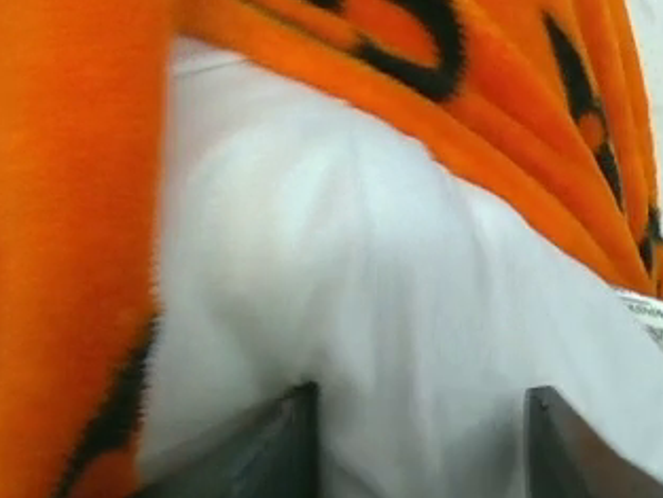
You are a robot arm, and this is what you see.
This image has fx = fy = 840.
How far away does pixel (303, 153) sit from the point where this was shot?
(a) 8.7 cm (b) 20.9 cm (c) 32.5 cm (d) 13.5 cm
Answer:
(d) 13.5 cm
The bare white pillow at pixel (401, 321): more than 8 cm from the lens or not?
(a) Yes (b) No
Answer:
(a) Yes
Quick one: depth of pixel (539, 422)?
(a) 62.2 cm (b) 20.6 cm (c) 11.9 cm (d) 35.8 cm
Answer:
(c) 11.9 cm
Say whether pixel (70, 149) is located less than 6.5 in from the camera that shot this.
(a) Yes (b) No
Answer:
(a) Yes
